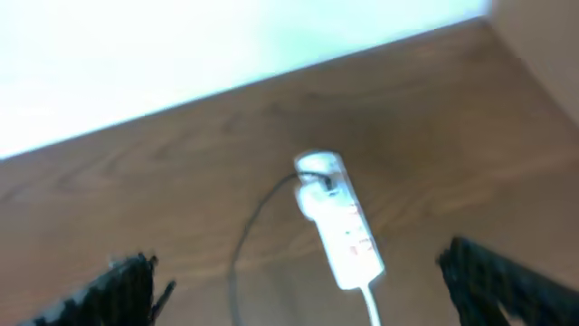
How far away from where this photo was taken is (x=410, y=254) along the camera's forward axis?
42.3cm

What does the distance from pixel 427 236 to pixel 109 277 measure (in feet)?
1.456

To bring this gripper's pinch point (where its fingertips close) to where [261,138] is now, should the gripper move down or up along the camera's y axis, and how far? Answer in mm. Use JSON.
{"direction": "up", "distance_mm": 77}

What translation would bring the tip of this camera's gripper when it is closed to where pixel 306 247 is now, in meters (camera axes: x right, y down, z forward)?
(0.029, 0.095, 0.349)

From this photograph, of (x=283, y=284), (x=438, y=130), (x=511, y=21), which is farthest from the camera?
(x=511, y=21)

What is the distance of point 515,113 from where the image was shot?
0.494 m

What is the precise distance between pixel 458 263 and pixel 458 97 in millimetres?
529

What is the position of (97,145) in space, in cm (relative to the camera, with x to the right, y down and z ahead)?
(-37.9, -3.2, 58.3)

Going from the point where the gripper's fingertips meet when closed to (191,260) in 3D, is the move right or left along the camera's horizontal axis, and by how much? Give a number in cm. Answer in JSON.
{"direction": "left", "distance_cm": 14.9}

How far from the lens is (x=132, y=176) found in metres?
0.540

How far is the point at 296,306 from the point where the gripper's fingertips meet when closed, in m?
0.359

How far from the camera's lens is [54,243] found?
0.502 metres

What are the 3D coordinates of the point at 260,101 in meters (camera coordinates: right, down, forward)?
(-0.052, -0.116, 0.576)

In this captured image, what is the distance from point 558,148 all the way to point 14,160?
39.20 inches

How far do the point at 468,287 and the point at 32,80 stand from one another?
629 mm

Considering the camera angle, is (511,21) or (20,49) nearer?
(20,49)

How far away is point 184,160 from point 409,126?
0.408m

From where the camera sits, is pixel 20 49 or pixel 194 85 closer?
pixel 20 49

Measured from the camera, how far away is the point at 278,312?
41.1 cm

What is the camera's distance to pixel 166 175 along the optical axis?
1.743 ft

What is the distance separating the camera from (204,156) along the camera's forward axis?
53.8 cm

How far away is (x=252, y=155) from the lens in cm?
52.6

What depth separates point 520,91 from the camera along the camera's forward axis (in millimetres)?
512

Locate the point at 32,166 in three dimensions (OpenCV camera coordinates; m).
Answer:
(-0.510, 0.010, 0.582)

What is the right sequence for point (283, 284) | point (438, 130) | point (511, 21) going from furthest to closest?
point (511, 21)
point (438, 130)
point (283, 284)

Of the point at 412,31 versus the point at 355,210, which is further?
the point at 412,31

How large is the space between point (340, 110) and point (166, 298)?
42.4 centimetres
